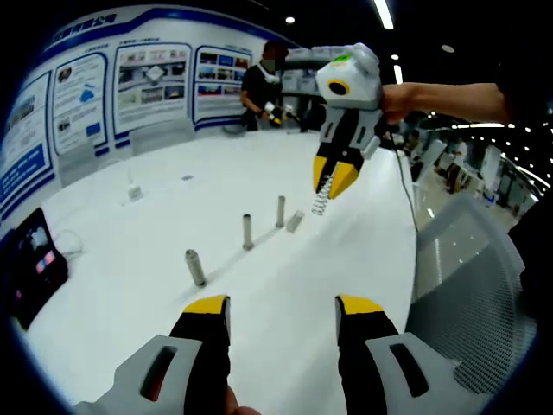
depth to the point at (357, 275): 0.242 m
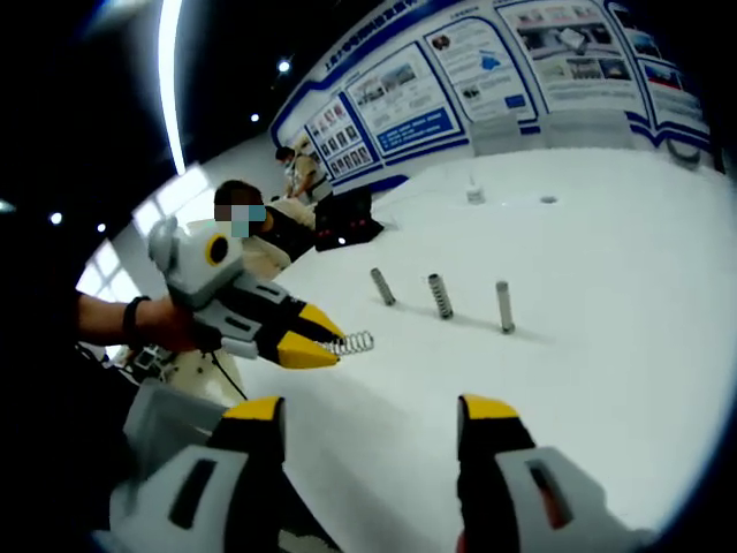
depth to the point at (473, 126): 1.557 m
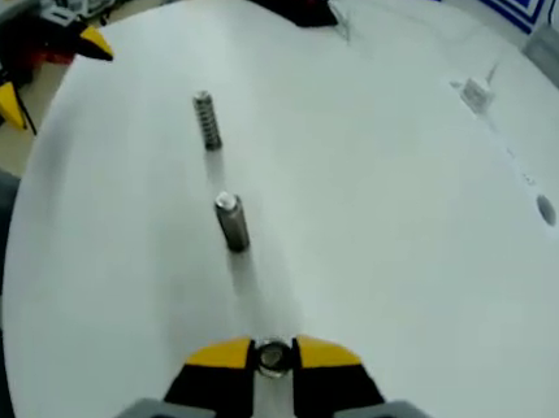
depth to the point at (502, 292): 0.166 m
